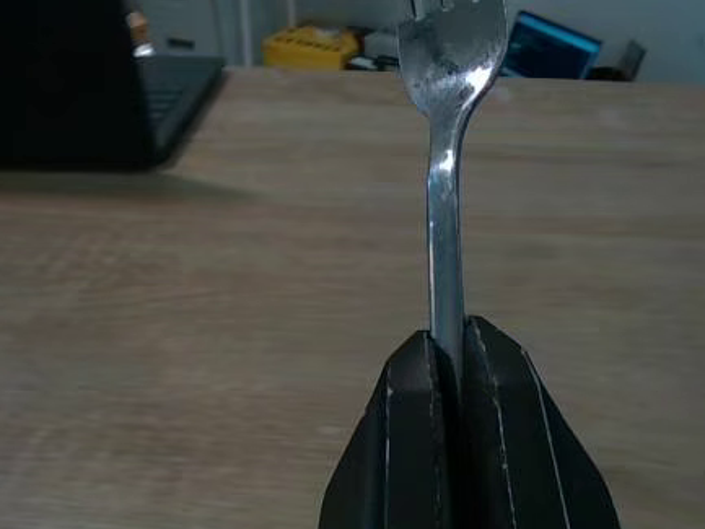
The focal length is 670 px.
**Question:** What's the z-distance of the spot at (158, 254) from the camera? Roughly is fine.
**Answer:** 36cm

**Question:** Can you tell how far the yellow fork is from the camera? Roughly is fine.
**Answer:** not in the image

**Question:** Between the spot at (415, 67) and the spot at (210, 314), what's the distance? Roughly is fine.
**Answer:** 21cm

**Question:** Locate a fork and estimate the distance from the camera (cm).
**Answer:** (445, 116), 12cm

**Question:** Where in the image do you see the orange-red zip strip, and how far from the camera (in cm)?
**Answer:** not visible

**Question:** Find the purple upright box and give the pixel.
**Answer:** not in frame

